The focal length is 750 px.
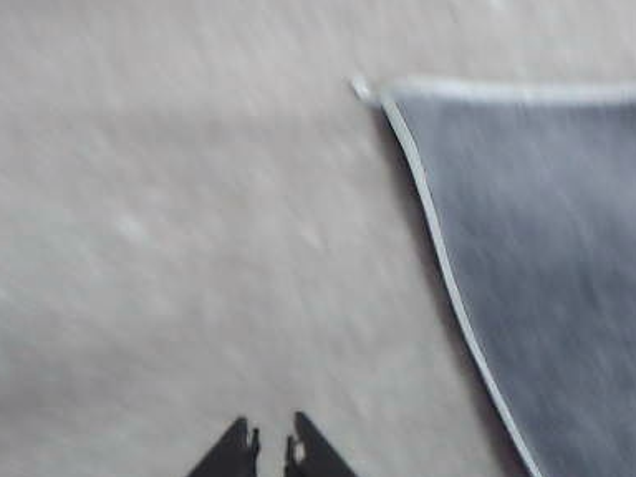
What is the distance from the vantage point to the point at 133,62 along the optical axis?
0.302 meters

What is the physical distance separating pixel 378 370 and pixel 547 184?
0.513 feet

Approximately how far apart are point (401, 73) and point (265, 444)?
0.666 feet

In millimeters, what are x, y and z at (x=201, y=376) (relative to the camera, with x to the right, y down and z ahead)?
(-41, 49, 260)

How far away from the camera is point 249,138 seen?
315mm

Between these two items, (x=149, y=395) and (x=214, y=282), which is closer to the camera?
(x=149, y=395)

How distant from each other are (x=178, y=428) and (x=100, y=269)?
0.201 feet

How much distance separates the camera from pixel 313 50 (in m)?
0.356

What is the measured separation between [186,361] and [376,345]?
0.082 m

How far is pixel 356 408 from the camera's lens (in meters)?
0.286

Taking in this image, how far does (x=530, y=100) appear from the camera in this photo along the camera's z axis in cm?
42.1

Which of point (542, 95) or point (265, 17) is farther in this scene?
point (542, 95)

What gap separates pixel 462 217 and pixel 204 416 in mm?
161

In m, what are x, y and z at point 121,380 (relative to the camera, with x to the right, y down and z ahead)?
(-0.065, 0.047, 0.245)

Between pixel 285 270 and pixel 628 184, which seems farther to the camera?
pixel 628 184

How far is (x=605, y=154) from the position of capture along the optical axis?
0.432 metres

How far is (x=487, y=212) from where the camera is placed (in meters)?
0.363

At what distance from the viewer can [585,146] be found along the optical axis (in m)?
0.426

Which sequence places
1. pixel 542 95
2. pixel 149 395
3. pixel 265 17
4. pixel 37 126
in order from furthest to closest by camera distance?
pixel 542 95, pixel 265 17, pixel 37 126, pixel 149 395

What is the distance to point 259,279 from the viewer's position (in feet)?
0.948

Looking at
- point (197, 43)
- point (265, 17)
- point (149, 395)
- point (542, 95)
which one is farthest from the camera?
point (542, 95)

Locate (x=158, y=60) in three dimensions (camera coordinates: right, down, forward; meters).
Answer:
(-0.066, -0.073, 0.308)

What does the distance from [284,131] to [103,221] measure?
3.74 inches
